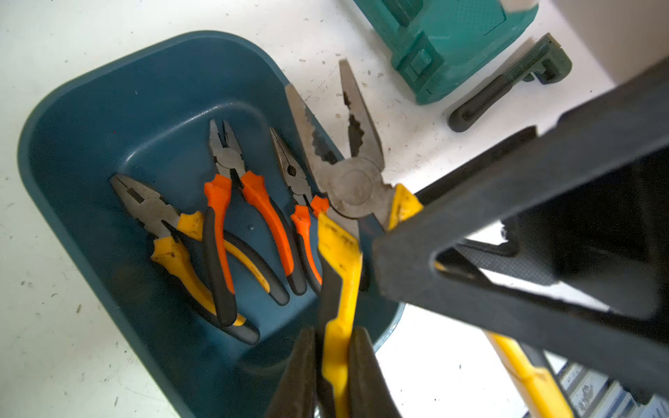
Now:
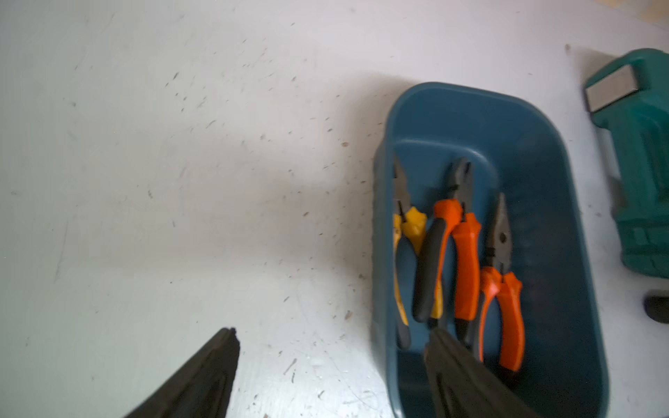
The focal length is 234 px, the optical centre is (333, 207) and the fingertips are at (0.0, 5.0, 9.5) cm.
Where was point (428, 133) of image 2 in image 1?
[155, 124]
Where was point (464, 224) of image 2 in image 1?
[245, 189]
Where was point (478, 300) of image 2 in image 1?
[294, 246]
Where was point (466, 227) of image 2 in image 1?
[248, 191]
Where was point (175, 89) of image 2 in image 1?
out of view
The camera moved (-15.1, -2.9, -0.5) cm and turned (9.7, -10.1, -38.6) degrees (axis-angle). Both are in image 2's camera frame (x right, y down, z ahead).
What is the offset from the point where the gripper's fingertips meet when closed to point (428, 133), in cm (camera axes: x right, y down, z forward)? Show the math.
Same point in image 1: (155, 124)
Lens distortion: small
With the camera's turn undone = (155, 124) rotated by (-9.7, 10.1, 38.6) degrees = (282, 103)
Shift in x = 282 - 428 = -146 px
Pixels from centre = 282 - 333 = -51 px
Depth = (focal length * move right - pixels from centre * move ahead) / shift = (234 * (-15.1) - (-51) * (-0.5)) / (-146) = (-3533.4 - 25.5) / (-146) = -3558.9 / (-146) = 24.4 cm
Right of the camera: about 10.0 cm
Down from the camera: about -7.2 cm
From the fingertips = (right, down, depth) - fingertips = (10.0, -7.2, 24.4) - (0.0, 5.0, 9.5) = (10.0, -12.2, 14.9) cm
If I closed now, would that point be between the fingertips? no
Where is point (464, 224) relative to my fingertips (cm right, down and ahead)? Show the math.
Same point in image 1: (245, 189)
Lens distortion: small
With the camera's turn undone = (245, 189) rotated by (-9.7, 10.1, 38.6) degrees = (304, 191)
Shift in x = 304 - 464 = -160 px
Pixels from centre = 304 - 333 = -29 px
Depth = (focal length * move right - pixels from centre * move ahead) / shift = (234 * (-15.1) - (-29) * (-0.5)) / (-160) = (-3533.4 - 14.5) / (-160) = -3547.9 / (-160) = 22.2 cm
Right of the camera = (x - centre x) * depth / focal length = (464 - 333) * 22.2 / 234 = 12.4 cm
Down from the camera = (y - centre y) * depth / focal length = (224 - 207) * 22.2 / 234 = 1.6 cm
From the fingertips = (right, down, depth) - fingertips = (12.4, 1.6, 22.2) - (0.0, 5.0, 9.5) = (12.4, -3.4, 12.7) cm
If I closed now, would that point be between the fingertips? no
